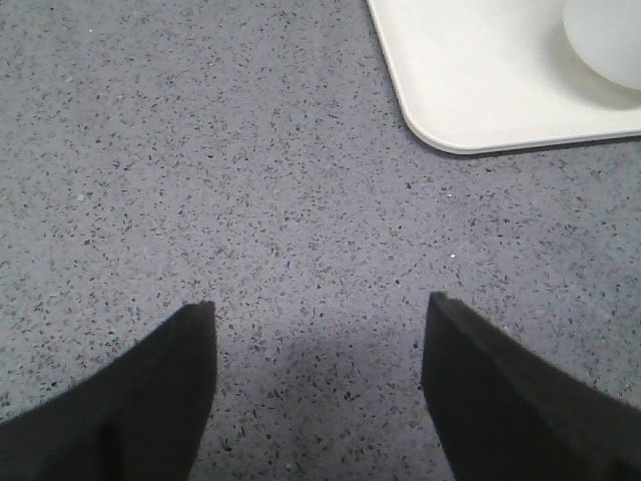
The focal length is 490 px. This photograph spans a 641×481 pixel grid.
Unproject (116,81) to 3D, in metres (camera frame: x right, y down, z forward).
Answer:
(-0.125, -0.084, 0.303)

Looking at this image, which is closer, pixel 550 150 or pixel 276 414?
pixel 276 414

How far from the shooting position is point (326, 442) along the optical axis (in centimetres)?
21.3

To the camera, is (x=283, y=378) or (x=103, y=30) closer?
(x=283, y=378)

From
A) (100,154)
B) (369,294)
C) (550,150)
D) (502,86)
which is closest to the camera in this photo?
(369,294)

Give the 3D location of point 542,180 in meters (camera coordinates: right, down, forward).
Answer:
(0.128, -0.022, 0.287)

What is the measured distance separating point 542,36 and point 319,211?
8.35 inches

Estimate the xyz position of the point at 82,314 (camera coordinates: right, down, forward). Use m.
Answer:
(-0.112, 0.045, 0.233)

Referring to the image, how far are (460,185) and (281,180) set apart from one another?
10.2 centimetres

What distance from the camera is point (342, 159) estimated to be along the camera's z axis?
0.285 metres

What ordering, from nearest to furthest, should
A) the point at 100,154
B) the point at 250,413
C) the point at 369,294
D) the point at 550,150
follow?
the point at 250,413 → the point at 369,294 → the point at 100,154 → the point at 550,150

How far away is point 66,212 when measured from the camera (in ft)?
0.846

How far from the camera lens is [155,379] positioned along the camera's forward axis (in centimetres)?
8.3

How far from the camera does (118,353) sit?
225mm

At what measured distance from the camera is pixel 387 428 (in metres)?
0.217

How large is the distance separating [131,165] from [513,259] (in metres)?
0.213

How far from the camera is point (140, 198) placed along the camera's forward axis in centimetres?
26.5

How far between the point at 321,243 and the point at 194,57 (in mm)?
153

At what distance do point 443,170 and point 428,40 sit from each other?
0.349 feet

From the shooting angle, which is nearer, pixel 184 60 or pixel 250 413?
pixel 250 413

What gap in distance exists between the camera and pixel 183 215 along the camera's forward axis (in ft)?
0.857

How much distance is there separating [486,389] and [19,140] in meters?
0.285

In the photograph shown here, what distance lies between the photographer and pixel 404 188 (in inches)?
10.95
